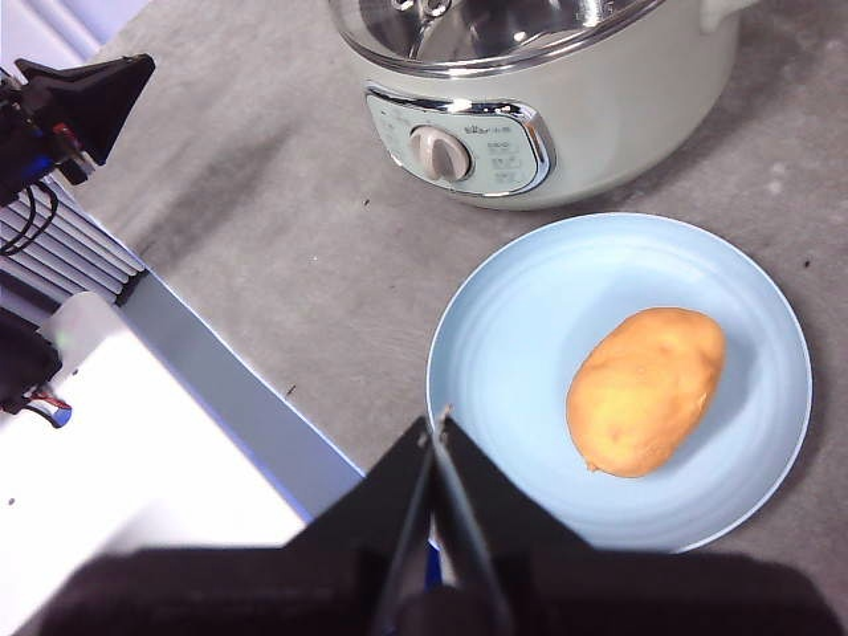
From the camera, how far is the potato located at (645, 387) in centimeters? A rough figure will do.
28 cm or so.
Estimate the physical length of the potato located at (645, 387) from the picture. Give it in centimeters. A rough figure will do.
9 cm, roughly.
